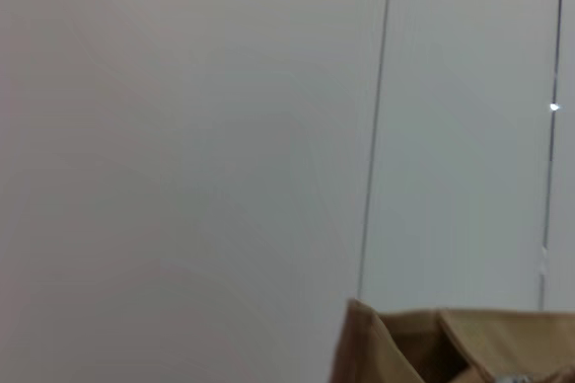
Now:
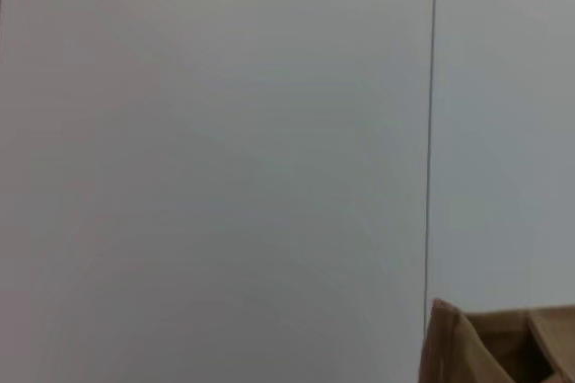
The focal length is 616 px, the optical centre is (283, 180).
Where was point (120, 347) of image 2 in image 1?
[52, 345]
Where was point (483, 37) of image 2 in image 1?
[434, 70]
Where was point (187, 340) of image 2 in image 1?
[122, 343]
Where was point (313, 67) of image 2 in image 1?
[268, 83]
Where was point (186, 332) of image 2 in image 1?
[122, 335]
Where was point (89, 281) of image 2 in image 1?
[26, 276]
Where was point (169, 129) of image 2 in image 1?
[120, 131]
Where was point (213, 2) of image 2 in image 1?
[173, 12]
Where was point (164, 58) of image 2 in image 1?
[120, 61]
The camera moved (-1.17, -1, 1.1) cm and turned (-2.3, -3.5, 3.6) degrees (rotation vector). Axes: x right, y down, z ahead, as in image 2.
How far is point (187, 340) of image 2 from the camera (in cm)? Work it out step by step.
Same point in image 1: (122, 343)
Lens distortion: small
Corrected for the turn = (122, 343) rotated by (2.3, 3.5, -3.6) degrees = (172, 323)
Shift in y = 323 − 340 = -17 px
Pixels from centre = 323 − 180 = 143 px
Depth = (focal length × move down − pixels from centre × move ahead) ÷ shift = (616 × (-1) − 143 × 1.1) ÷ (-17) = (-616 − 157.3) ÷ (-17) = -773.3 ÷ (-17) = 45.5 cm
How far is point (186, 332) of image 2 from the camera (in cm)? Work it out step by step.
Same point in image 1: (122, 335)
Lens distortion: small
Corrected for the turn = (122, 335) rotated by (2.3, 3.5, -3.6) degrees = (172, 315)
Shift in y = 315 − 332 = -17 px
Pixels from centre = 315 − 180 = 135 px
Depth = (focal length × move down − pixels from centre × move ahead) ÷ shift = (616 × (-1) − 135 × 1.1) ÷ (-17) = (-616 − 148.5) ÷ (-17) = -764.5 ÷ (-17) = 45.0 cm
